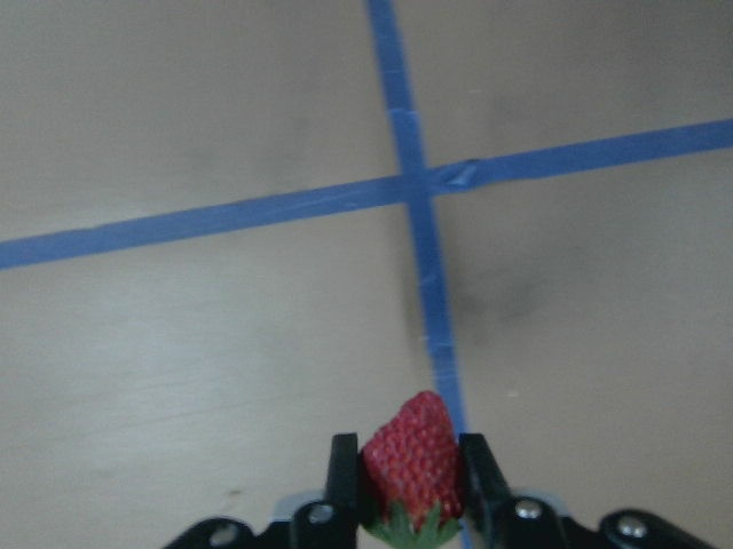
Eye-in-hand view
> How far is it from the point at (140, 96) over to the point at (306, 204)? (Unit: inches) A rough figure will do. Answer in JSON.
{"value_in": 3}
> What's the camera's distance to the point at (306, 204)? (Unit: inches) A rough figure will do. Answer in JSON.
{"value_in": 8}
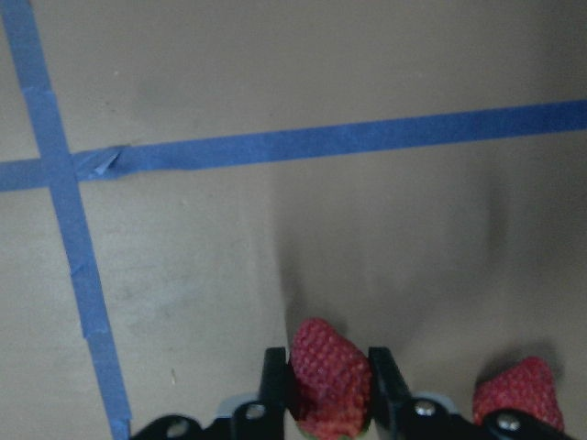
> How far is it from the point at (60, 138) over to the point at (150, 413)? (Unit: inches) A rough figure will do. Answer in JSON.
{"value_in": 4}
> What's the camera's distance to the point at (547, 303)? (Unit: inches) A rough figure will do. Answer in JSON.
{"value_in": 6}
